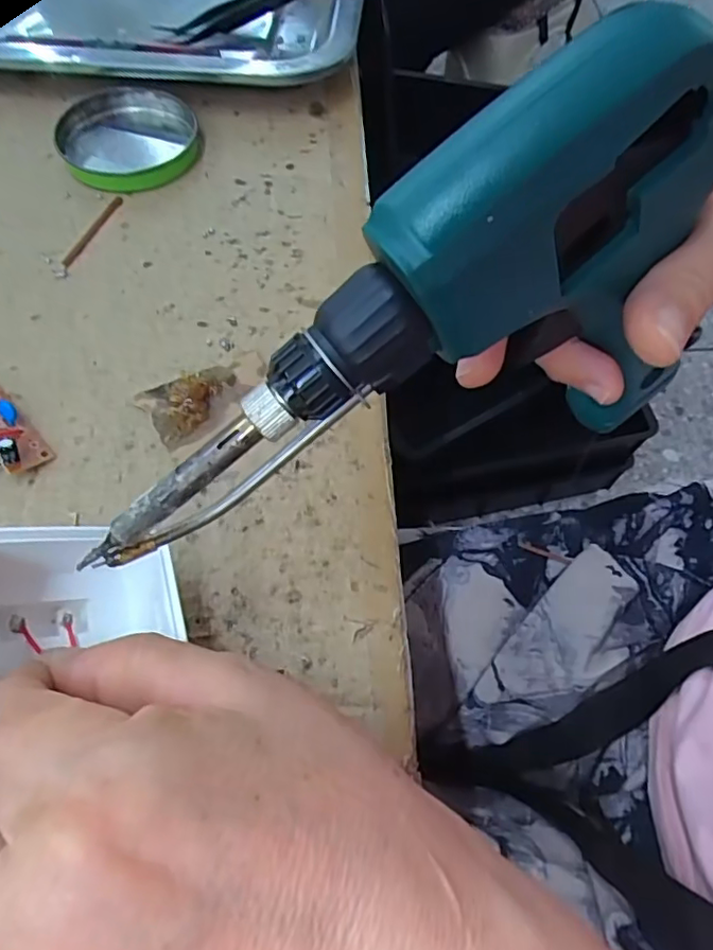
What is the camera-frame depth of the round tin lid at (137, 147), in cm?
30.2
